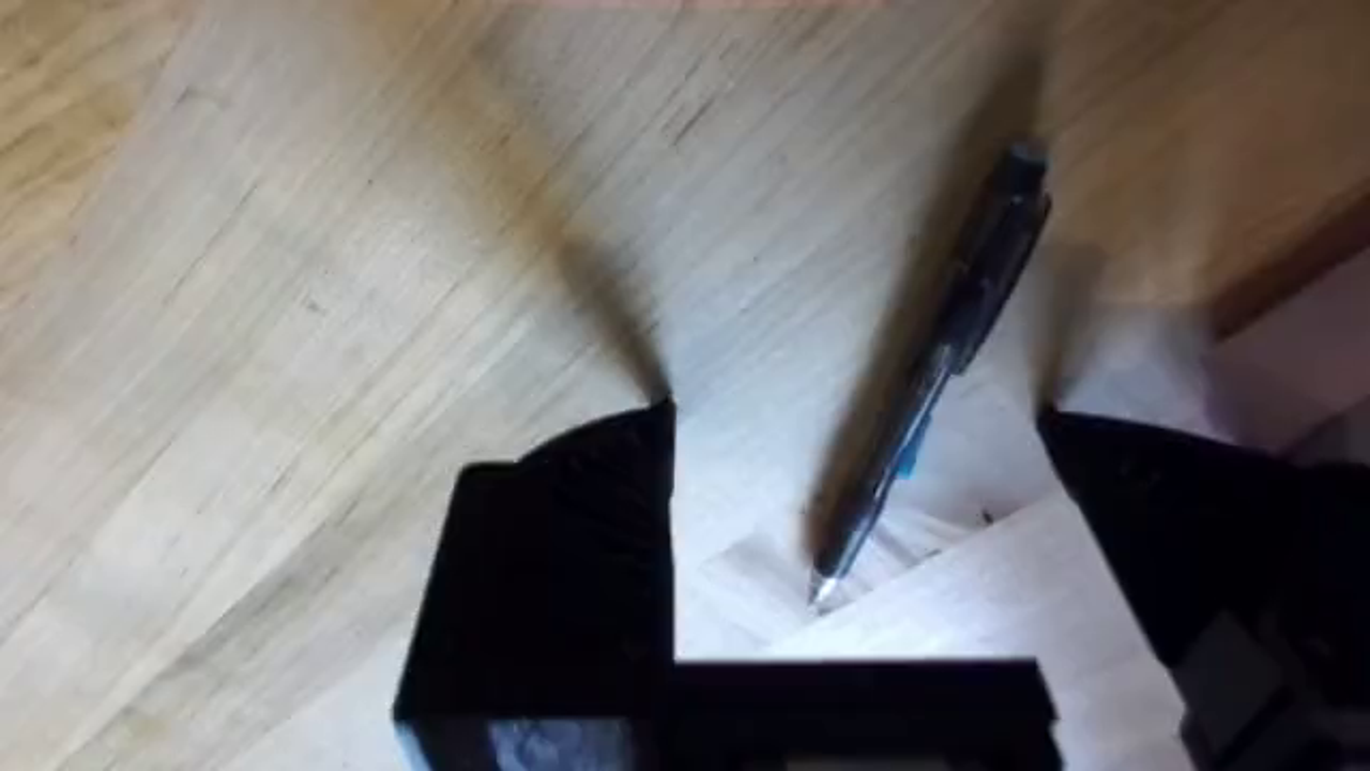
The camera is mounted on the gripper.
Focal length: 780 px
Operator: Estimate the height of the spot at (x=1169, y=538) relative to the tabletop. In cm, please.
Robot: 7.9 centimetres
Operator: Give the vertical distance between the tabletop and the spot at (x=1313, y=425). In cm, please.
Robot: 3.8 centimetres
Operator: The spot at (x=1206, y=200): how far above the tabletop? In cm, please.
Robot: 0.0 centimetres
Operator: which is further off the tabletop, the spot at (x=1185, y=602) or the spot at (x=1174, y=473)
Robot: The spot at (x=1185, y=602)
